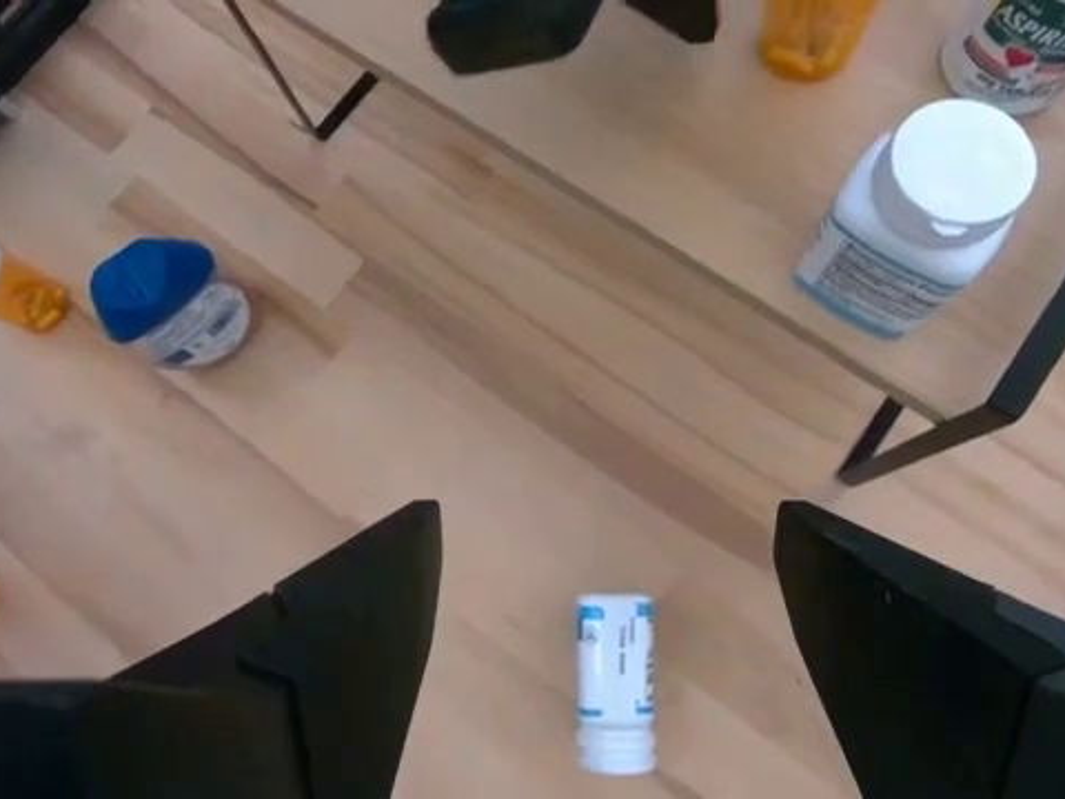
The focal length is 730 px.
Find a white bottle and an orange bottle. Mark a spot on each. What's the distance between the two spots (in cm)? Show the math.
White bottle: at (941, 178), depth ≈ 19.8 cm
Orange bottle: at (824, 43), depth ≈ 28.1 cm
Offset in the image plane ≈ 7.9 cm
Depth offset = 28.1 - 19.8 = 8.3 cm
Distance = √(offset in the image plane² + depth offset²) = √(7.9² + 8.3²) = 11.5 cm
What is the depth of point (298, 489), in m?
0.431
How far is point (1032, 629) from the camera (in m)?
0.067
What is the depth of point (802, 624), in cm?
9.8
